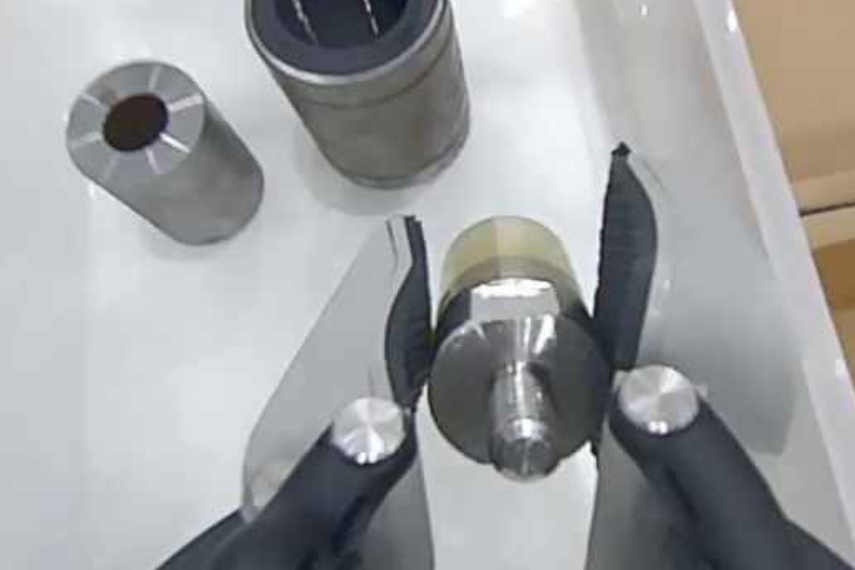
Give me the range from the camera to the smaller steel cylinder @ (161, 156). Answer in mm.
Looks like 207 mm.

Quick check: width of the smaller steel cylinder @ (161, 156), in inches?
Approximately 1.4 in.

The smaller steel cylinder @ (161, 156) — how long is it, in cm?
I make the smaller steel cylinder @ (161, 156) about 6.0 cm.

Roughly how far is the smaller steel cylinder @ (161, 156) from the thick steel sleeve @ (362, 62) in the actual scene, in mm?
Close to 62 mm.

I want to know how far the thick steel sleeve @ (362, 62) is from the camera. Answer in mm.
Maybe 191 mm.

